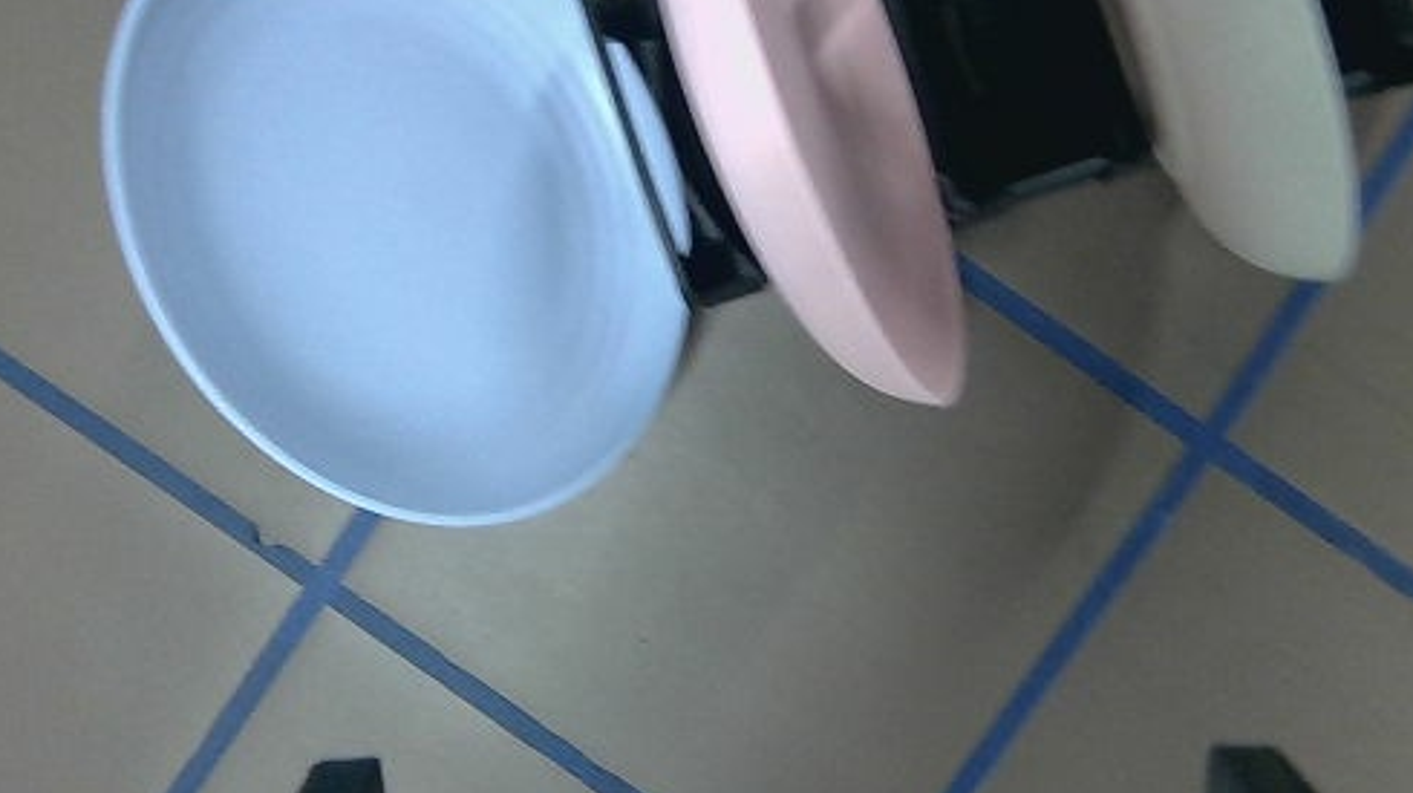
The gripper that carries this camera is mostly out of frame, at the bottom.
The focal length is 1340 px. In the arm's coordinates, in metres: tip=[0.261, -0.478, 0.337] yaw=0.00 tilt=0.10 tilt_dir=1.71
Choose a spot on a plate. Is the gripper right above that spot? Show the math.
Plate: at (396, 255)
Spot straight below the gripper: (737, 438)
Offset right in the image ≈ -0.115 m
Offset up in the image ≈ 0.072 m
Image right, in the arm's axes = (cos(yaw), sin(yaw)) = (cos(0.00), sin(0.00)) = (1.000, 0.000)
Image up, in the arm's axes = (-sin(yaw), cos(yaw)) = (0.000, 1.000)
Move = offset right · image right + offset up · image up = -0.115 · (1.000, 0.000) + 0.072 · (0.000, 1.000) = (-0.115, 0.072) m
New position = tip + move = (0.261, -0.478) + (-0.115, 0.072) = (0.146, -0.406) m
Length of the move = √((-0.115)² + 0.072²) = 0.136 m
Lined up (within 0.02 m)? 0.136 ≥ 0.02, so no
